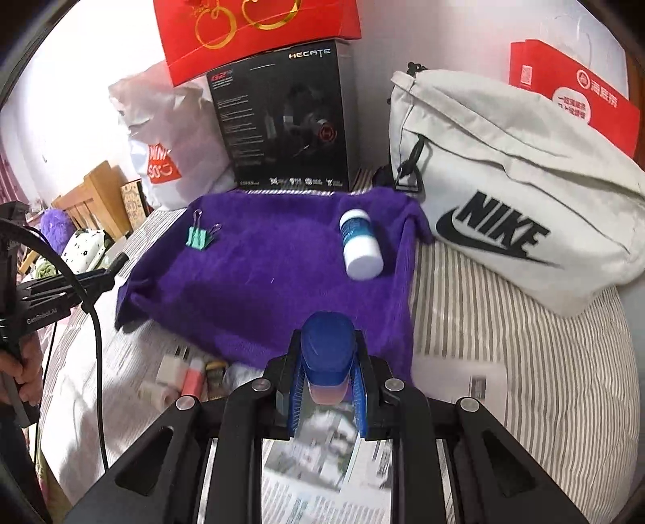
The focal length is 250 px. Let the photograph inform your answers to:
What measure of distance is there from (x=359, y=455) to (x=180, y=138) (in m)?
0.452

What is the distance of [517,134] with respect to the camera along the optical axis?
16.7 centimetres

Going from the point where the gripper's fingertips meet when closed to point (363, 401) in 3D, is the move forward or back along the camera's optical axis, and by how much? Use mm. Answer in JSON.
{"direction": "back", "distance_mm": 58}

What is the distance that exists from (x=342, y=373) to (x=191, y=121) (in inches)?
16.42

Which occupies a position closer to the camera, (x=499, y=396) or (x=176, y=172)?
(x=499, y=396)

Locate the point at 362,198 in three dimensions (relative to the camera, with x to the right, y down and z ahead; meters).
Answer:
(0.042, -0.091, 0.290)

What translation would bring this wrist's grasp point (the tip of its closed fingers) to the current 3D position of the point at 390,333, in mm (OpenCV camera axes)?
(45, 7, 44)

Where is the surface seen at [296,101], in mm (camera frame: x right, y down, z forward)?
(-42, -234, 276)

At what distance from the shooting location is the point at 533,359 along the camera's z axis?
0.165 meters

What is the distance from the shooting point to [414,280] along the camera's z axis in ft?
0.807

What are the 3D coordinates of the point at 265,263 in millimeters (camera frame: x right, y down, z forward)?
(-72, -12, 280)

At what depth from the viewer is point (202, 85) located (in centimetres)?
33.3

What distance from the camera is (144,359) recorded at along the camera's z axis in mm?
213

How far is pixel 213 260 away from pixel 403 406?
29.4cm

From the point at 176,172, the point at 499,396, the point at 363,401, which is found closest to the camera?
the point at 363,401

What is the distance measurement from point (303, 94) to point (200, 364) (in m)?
0.340

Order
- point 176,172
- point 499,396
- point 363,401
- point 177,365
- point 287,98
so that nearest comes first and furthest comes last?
1. point 363,401
2. point 499,396
3. point 177,365
4. point 287,98
5. point 176,172

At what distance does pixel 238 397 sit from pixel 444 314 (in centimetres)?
20.2

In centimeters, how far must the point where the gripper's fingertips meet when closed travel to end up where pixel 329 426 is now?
8.6

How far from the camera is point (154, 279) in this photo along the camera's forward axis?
281 mm

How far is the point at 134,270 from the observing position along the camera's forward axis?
259mm

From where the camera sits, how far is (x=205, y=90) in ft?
1.113

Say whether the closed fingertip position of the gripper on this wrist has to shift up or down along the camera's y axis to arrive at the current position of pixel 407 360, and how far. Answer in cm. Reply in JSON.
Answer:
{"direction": "down", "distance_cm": 2.5}

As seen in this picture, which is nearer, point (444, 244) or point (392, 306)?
point (392, 306)

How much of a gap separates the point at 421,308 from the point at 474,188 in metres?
0.126

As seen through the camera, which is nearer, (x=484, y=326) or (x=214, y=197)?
(x=484, y=326)

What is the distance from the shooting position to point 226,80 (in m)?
0.262
